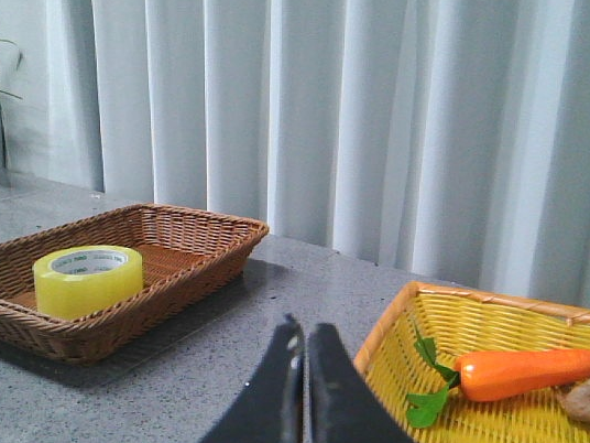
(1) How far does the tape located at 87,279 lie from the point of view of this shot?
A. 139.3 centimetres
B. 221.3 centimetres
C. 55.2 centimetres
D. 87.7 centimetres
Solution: C.
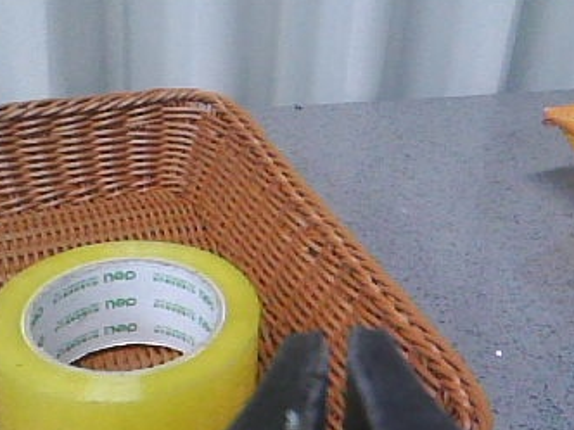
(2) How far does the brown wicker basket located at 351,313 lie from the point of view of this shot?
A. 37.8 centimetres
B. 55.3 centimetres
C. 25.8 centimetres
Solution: A.
